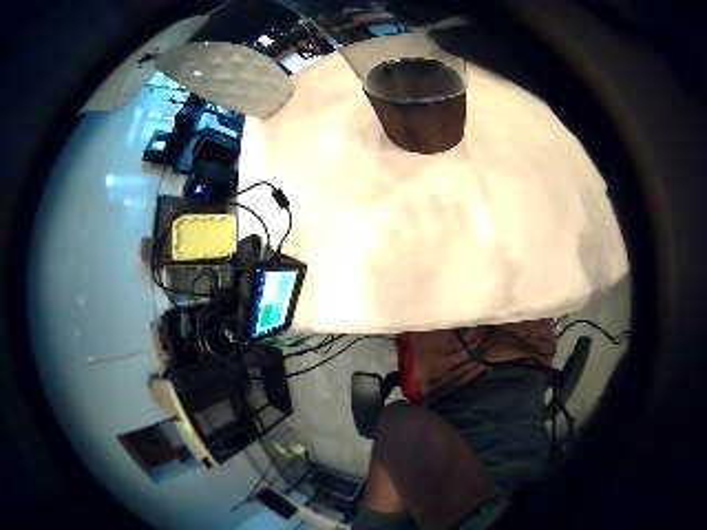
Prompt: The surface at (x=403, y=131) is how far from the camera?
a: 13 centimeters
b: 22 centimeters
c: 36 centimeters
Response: b

